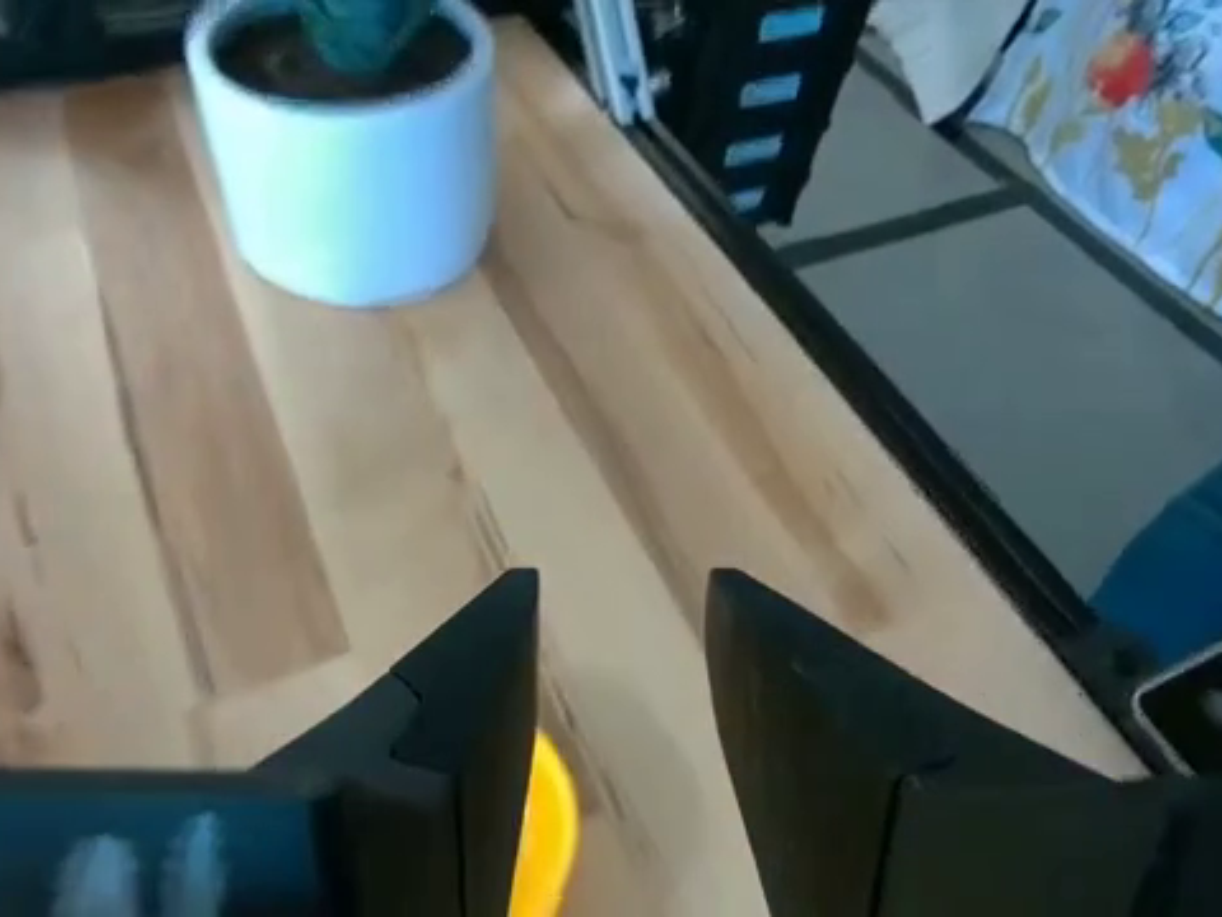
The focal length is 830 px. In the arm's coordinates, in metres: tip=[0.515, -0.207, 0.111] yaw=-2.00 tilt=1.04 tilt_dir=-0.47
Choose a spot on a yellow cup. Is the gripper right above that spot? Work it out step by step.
Yellow cup: at (551, 831)
Where the gripper would land: (577, 843)
Error right in the image ≈ -0.006 m
Error up in the image ≈ 0.002 m
Image right, in the arm's axes = (cos(yaw), sin(yaw)) = (cos(-2.00), sin(-2.00)) = (-0.416, -0.909)
Image up, in the arm's axes = (-sin(yaw), cos(yaw)) = (0.909, -0.416)
Move = error right × image right + error up × image up = -0.006 × (-0.416, -0.909) + 0.002 × (0.909, -0.416) = (0.004, 0.005) m
Goal = tip + move = (0.515, -0.207) + (0.004, 0.005) = (0.519, -0.202) m
Length of the move = √(0.004² + 0.005²) = 0.006 m
Lined up (within 0.02 m)? 0.006 < 0.02, so yes
